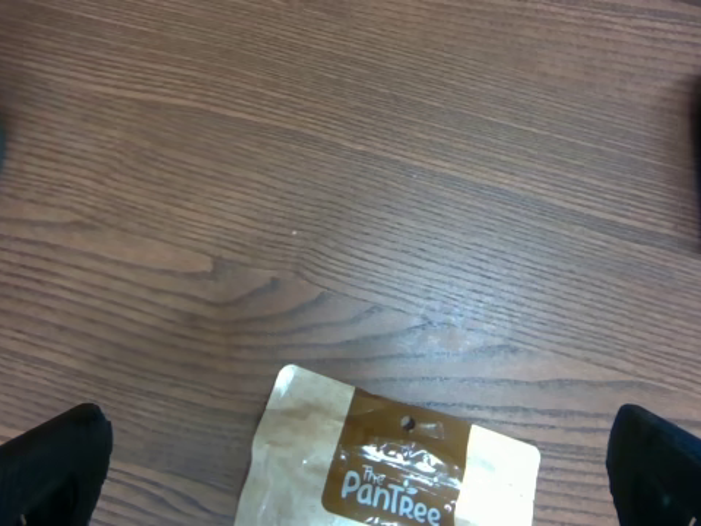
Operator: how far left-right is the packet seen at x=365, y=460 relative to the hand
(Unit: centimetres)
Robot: right by 0.8 cm
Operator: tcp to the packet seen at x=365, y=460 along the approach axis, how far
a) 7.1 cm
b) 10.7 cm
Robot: b
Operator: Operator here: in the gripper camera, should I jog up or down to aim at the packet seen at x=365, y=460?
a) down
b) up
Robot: a
